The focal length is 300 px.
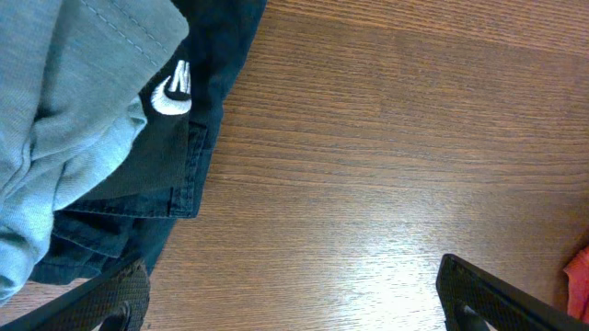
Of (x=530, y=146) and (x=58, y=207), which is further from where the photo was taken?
(x=530, y=146)

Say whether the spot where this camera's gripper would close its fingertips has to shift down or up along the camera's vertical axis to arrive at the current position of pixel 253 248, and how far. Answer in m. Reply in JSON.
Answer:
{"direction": "down", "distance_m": 0.022}

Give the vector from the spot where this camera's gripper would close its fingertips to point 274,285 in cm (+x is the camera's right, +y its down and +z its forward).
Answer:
(-1.3, 5.1, 11.5)

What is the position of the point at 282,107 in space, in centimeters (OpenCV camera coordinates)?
(-0.7, -3.6, 18.6)

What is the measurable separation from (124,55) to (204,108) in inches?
2.30

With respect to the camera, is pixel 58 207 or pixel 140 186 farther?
pixel 140 186

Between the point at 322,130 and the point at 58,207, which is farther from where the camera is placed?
the point at 322,130

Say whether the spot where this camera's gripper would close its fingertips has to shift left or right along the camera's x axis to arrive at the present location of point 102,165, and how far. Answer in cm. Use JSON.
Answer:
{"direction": "left", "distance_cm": 7.3}

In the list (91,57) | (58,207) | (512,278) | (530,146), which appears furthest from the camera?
(512,278)

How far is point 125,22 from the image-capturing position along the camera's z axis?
0.299 ft

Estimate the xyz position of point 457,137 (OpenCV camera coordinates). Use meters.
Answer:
(0.118, -0.021, 0.214)

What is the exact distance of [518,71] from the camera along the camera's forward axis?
213 millimetres

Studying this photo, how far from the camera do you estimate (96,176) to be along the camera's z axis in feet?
0.38

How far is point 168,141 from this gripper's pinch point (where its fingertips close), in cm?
8.3

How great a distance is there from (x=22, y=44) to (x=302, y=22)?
0.446 feet

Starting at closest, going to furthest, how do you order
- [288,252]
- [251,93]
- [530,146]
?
1. [251,93]
2. [288,252]
3. [530,146]

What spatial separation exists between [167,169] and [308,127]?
3.53 inches

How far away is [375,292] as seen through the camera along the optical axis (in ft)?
0.75

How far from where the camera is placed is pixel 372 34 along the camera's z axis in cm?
18.7

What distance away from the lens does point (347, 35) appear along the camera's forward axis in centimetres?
18.4

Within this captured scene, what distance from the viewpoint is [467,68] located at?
0.20 metres

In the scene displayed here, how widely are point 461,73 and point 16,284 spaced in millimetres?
276

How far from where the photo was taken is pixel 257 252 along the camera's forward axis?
0.20 meters

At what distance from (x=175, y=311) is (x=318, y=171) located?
0.14 meters

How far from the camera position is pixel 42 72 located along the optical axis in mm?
85

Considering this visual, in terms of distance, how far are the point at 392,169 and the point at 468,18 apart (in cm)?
11.2

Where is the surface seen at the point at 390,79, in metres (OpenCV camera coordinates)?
(0.063, -0.057, 0.196)
